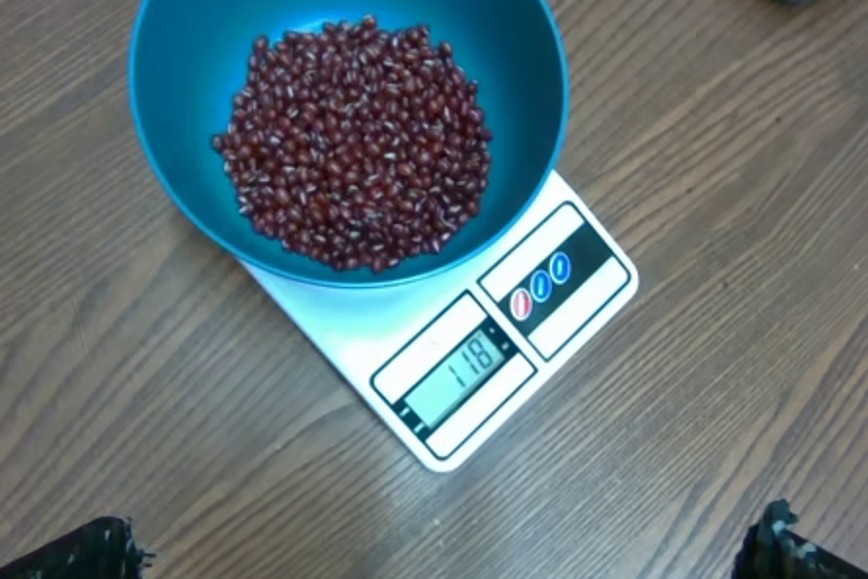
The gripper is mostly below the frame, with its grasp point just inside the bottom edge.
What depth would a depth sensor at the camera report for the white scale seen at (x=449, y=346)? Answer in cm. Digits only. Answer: 31.4
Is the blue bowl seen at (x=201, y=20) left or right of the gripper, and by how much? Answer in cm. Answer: 10.4 to the left
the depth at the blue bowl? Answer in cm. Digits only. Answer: 26.4
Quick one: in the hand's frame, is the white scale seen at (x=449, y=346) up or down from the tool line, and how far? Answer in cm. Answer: 7.3 down
